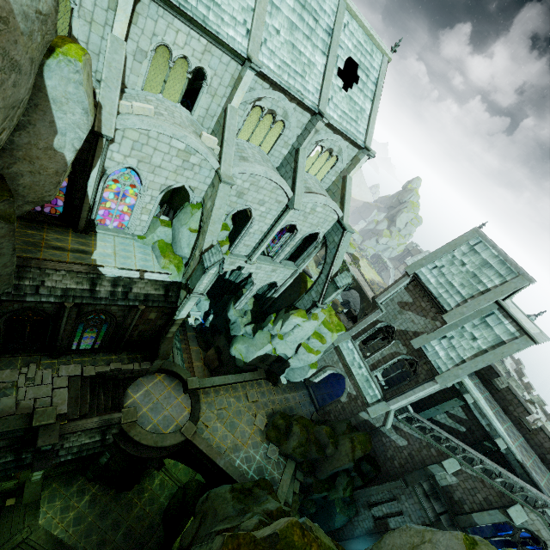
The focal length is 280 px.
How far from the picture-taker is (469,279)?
21141 mm

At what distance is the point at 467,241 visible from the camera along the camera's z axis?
22.1 meters

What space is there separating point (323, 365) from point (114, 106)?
1050 inches

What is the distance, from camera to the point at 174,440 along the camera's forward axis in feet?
62.0

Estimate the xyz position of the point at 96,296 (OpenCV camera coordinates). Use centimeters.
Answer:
(-986, 121, 1520)

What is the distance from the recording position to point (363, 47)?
20500mm

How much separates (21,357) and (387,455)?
28.4 metres

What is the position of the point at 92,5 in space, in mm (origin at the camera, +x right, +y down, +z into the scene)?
(-7777, -11473, 11711)

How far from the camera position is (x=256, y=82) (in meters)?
16.3

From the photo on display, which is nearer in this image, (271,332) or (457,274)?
(457,274)

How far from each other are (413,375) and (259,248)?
16.4m

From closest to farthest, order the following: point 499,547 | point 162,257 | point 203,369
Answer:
point 162,257
point 499,547
point 203,369

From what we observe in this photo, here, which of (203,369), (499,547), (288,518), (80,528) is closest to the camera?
(288,518)

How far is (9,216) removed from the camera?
8.16 meters

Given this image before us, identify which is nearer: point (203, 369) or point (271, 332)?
point (271, 332)

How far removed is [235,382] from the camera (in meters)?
24.7

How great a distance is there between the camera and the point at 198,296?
16.7m

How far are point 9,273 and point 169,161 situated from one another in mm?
8636

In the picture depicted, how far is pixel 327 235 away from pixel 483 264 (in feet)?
39.4

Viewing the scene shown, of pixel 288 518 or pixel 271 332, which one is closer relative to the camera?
pixel 288 518

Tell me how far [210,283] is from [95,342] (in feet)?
30.6

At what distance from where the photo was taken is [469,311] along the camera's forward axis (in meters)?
20.2

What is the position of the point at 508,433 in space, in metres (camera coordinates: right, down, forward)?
(17.94, 12.19, 21.14)
